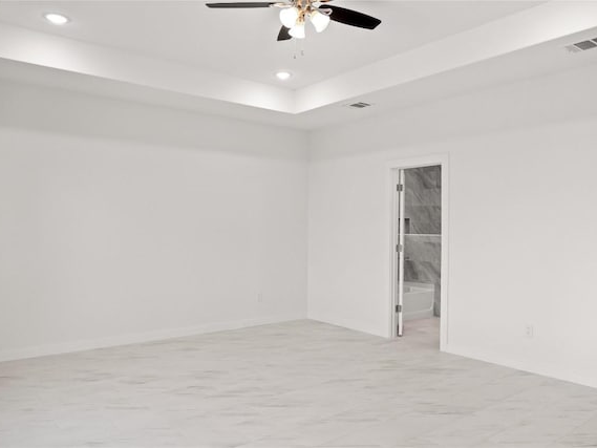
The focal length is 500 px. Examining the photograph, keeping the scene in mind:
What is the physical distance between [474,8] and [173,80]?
2.89 meters

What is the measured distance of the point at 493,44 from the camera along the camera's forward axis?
3.87 m

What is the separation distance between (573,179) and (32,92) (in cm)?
502

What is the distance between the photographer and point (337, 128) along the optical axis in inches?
258

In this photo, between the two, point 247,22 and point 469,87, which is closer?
point 247,22

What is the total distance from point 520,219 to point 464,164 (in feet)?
2.73

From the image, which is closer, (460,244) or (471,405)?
(471,405)

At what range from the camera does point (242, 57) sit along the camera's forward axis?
190 inches

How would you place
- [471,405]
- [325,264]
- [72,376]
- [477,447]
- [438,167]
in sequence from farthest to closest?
[438,167] → [325,264] → [72,376] → [471,405] → [477,447]

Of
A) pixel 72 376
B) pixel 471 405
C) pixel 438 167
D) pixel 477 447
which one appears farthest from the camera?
pixel 438 167

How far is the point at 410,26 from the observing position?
13.2 ft

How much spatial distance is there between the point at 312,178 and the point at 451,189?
7.72 feet

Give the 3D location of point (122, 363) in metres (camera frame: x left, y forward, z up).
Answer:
(1.63, 4.67, -1.29)

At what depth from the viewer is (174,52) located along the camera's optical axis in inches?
187

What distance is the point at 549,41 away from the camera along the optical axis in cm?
355

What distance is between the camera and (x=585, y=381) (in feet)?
13.1

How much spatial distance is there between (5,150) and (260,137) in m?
2.88

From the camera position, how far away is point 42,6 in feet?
12.6

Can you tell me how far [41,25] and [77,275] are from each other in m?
2.36

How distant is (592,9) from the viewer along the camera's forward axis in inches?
130

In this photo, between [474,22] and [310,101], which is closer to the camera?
[474,22]

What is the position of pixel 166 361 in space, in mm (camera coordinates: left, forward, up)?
(1244, 4745, -1295)

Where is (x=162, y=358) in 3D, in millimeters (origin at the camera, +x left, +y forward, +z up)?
(1314, 4856, -1295)
